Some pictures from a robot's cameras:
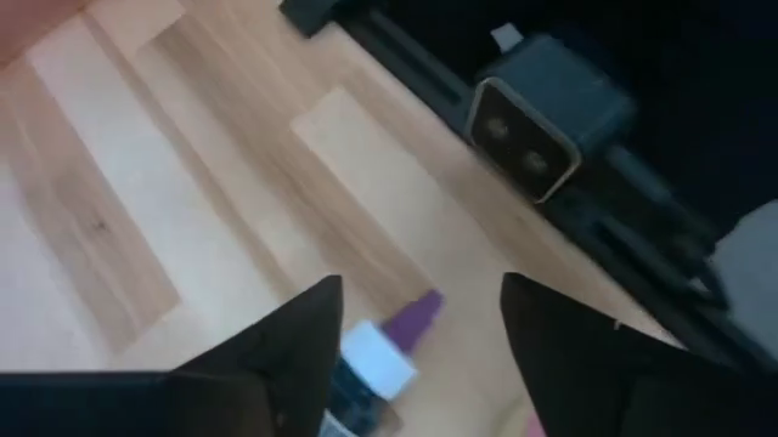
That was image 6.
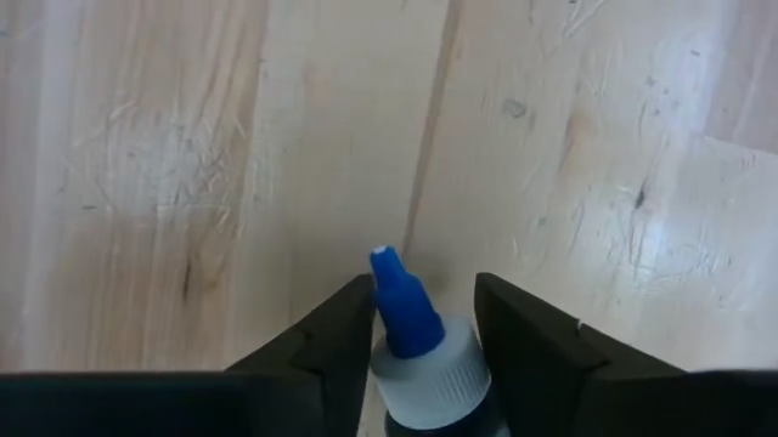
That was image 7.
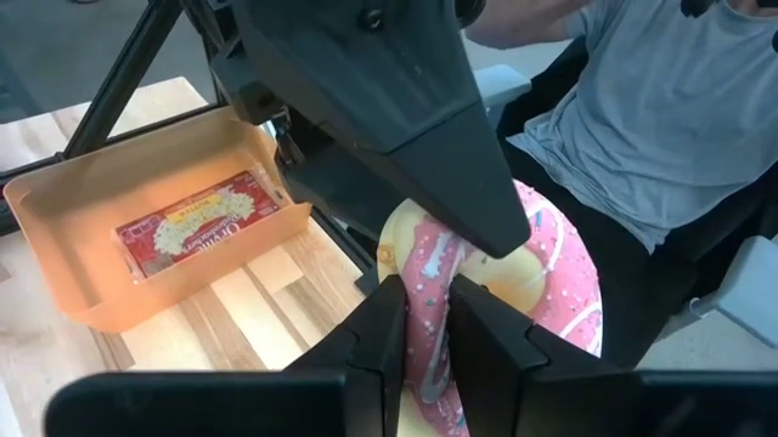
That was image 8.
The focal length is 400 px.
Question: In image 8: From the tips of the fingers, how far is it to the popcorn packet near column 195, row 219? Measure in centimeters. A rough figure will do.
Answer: 42 cm

